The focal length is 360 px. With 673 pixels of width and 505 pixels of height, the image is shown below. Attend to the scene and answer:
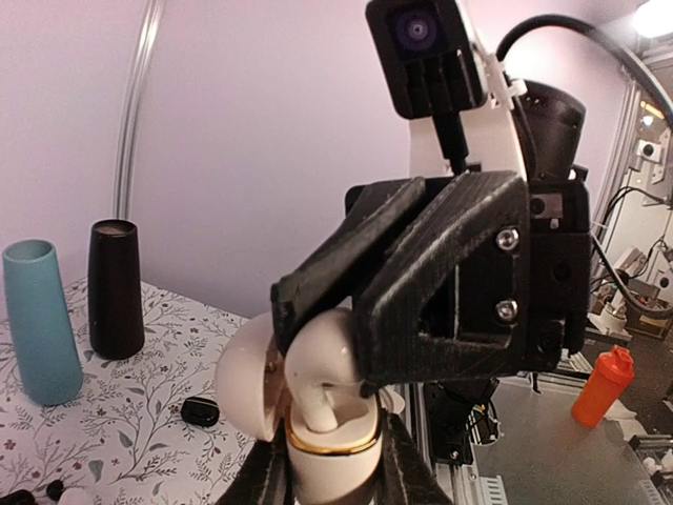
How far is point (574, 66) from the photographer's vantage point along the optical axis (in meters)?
0.530

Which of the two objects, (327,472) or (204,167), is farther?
(204,167)

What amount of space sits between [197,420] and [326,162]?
492mm

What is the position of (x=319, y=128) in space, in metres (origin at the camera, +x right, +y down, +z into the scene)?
(-0.026, -0.223, 0.649)

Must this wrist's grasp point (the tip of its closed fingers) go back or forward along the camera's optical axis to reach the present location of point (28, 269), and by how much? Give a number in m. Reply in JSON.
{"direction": "forward", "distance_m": 0.205}

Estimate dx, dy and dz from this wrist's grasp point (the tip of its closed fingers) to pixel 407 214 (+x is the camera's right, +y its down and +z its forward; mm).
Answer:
(22, -62, 13)

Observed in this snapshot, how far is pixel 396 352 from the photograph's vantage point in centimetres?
6.4

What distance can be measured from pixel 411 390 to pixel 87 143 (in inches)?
31.25

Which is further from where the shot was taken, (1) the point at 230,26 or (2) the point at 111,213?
(2) the point at 111,213

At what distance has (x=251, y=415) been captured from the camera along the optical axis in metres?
0.067

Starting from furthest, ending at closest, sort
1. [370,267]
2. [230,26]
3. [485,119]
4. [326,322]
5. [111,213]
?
1. [111,213]
2. [230,26]
3. [485,119]
4. [370,267]
5. [326,322]

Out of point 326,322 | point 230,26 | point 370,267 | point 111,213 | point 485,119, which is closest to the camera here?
point 326,322

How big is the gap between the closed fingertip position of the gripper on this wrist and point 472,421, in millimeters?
562

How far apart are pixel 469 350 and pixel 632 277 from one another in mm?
808

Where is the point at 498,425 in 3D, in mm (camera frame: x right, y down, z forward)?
(298, 320, 545)

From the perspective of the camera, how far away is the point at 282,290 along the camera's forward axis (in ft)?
0.221

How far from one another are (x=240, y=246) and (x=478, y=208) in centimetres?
69.5

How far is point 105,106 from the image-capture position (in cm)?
60.9

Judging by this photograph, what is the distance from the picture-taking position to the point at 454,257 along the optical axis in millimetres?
78

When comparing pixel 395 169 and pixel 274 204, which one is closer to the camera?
pixel 395 169

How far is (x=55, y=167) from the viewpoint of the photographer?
520 mm

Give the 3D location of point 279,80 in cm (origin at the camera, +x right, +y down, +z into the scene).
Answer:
(-10.4, -32.1, 63.5)

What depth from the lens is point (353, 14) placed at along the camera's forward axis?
577mm

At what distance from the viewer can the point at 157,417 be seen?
16.36 inches

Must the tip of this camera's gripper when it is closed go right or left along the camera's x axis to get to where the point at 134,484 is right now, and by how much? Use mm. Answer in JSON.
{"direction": "left", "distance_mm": 229}

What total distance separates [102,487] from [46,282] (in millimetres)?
244

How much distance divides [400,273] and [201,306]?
0.725 m
